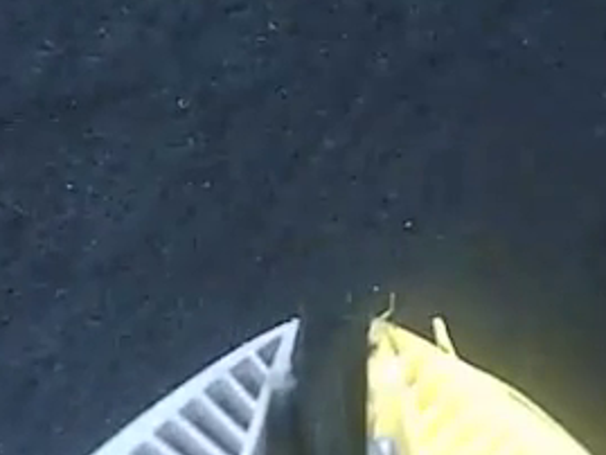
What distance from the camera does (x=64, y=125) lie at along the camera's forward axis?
0.17 metres

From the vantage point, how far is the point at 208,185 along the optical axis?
17.6 centimetres

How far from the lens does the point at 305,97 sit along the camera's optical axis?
0.18 meters

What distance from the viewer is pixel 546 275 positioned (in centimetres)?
18.1

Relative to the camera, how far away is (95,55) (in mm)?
179

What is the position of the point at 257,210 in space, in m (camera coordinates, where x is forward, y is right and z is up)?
(0.176, -0.008, 0.003)

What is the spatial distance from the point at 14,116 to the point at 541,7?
100mm

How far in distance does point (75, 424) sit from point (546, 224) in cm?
8.7

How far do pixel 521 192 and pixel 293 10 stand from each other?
5.4 centimetres

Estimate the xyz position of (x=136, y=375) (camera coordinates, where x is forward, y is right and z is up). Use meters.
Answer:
(0.165, -0.026, -0.023)

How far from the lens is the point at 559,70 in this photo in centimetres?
19.4

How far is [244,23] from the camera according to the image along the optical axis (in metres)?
0.19

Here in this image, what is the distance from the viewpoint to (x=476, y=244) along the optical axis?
18.0 cm

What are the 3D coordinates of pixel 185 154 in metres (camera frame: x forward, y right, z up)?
(0.177, -0.020, 0.012)

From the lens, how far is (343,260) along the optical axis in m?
0.18

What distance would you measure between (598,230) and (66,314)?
0.308ft

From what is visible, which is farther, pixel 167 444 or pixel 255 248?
pixel 255 248

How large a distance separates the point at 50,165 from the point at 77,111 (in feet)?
0.03

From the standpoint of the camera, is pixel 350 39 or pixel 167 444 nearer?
pixel 167 444

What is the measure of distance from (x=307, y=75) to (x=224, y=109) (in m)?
0.02
